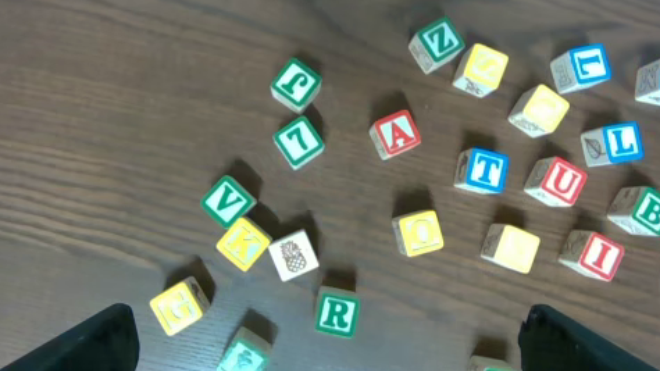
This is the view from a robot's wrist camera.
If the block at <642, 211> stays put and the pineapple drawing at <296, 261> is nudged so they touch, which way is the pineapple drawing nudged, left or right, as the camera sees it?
right
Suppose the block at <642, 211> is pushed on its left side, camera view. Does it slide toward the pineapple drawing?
no
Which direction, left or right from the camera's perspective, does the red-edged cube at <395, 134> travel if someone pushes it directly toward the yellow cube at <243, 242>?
left
